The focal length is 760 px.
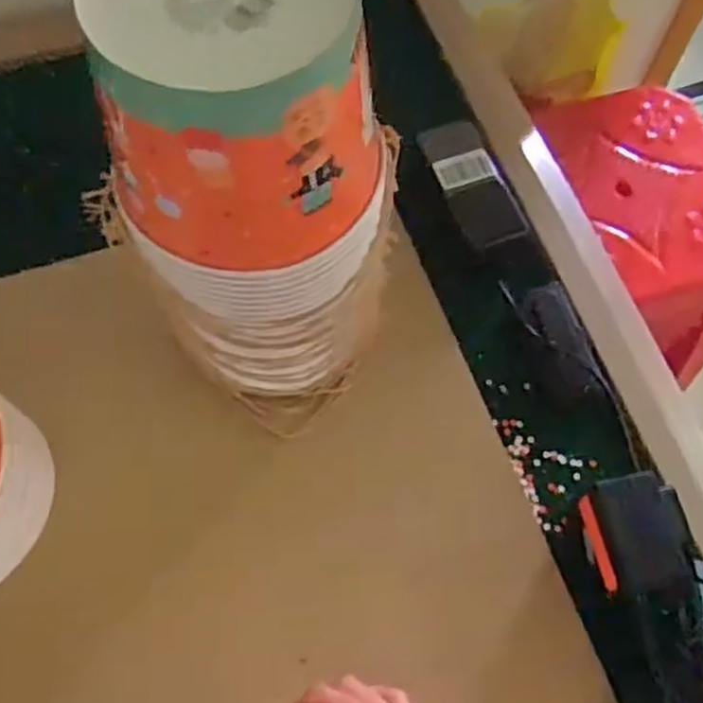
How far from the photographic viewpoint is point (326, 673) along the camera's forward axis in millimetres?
590

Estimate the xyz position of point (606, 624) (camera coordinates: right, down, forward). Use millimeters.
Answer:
(185, 198, 547)

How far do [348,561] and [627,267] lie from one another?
51.5cm

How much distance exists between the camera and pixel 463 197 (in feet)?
2.151

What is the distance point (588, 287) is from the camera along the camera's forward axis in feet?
2.174

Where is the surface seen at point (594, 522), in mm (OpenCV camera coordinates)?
(178, 125, 551)

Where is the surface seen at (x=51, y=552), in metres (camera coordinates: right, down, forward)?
(-0.236, 0.158, 0.603)

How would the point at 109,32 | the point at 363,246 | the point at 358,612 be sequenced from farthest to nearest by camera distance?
the point at 358,612
the point at 363,246
the point at 109,32

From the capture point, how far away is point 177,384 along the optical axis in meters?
0.627

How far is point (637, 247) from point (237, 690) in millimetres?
644

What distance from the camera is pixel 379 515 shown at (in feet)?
1.982

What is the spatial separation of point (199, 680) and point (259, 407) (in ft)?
0.708

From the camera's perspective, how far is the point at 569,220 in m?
0.694

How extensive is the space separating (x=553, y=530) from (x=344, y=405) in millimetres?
191

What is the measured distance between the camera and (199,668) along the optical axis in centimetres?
59.5

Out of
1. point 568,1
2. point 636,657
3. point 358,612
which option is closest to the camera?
point 636,657

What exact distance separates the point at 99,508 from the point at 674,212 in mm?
742

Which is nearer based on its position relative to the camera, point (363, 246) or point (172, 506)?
point (363, 246)

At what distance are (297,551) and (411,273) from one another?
0.244 meters

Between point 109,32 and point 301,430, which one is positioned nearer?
point 109,32

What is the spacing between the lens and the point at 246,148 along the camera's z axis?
1.195 feet

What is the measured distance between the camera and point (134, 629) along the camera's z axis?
600 mm
